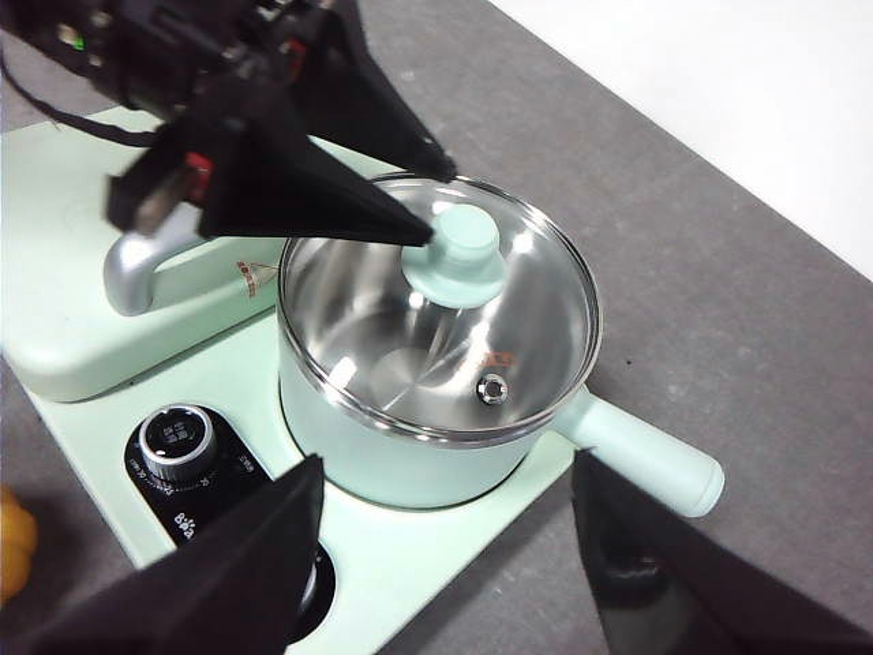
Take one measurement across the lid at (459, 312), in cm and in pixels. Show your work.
Real size ≈ 15.3 cm
Edges: (280, 297), (599, 324)
Size in the image = √((599 − 280)² + (324 − 297)²) = 320 px
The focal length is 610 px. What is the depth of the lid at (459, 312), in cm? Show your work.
Distance = focal length × real size / size in the image = 610 × 15.3 / 320 = 29.2 cm
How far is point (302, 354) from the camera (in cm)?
26.4
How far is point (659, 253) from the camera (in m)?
0.56
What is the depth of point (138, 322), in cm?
31.4
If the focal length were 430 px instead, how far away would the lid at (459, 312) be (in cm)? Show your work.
Distance = focal length × real size / size in the image = 430 × 15.3 / 320 = 20.6 cm
